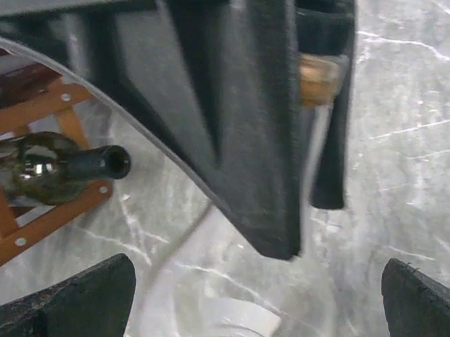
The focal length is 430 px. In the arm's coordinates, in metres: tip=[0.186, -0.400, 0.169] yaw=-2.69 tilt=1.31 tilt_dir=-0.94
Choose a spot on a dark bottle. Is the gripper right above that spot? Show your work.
Dark bottle: at (50, 166)
Where the gripper would land: (401, 318)
Offset right in the image ≈ -0.288 m
Offset up in the image ≈ 0.147 m
Image right, in the arm's axes = (cos(yaw), sin(yaw)) = (cos(-2.69), sin(-2.69)) = (-0.900, -0.436)
Image up, in the arm's axes = (-sin(yaw), cos(yaw)) = (0.436, -0.900)
Move = offset right · image right + offset up · image up = -0.288 · (-0.900, -0.436) + 0.147 · (0.436, -0.900) = (0.323, -0.007) m
New position = tip + move = (0.186, -0.400) + (0.323, -0.007) = (0.509, -0.407) m
Distance to move = √(0.323² + (-0.007)²) = 0.323 m
Lined up (within 0.02 m)? 0.323 ≥ 0.02, so no
